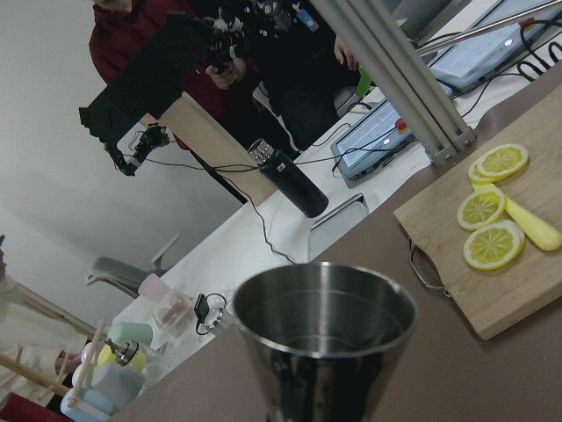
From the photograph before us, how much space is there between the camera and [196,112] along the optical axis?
114.0 centimetres

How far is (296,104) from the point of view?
1.431 m

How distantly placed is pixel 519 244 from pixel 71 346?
1385 mm

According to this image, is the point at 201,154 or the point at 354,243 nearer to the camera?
the point at 354,243

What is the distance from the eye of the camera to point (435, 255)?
0.479 meters

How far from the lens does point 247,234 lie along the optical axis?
1206mm

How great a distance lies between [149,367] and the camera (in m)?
0.829

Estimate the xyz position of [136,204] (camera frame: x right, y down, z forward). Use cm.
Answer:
(-91.2, -5.7, 257.4)

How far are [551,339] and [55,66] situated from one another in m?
2.493

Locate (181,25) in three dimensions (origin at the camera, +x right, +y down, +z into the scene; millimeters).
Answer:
(-255, -477, 1038)

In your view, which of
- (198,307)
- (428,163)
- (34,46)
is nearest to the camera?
(428,163)

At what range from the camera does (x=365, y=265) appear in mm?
574

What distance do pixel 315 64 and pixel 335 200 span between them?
693 millimetres

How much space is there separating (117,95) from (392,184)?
0.754 meters

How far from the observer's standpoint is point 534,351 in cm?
35.1

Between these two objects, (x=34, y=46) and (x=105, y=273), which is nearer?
(x=105, y=273)

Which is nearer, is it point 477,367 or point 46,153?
point 477,367

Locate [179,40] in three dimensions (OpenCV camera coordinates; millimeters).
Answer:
(-262, -446, 1050)

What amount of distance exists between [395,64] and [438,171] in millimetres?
168

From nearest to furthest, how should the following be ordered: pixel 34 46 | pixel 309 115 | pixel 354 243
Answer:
1. pixel 354 243
2. pixel 309 115
3. pixel 34 46

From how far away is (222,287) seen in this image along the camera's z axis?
1082 mm

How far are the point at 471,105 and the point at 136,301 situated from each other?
1.242 meters

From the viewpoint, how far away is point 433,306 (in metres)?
0.453
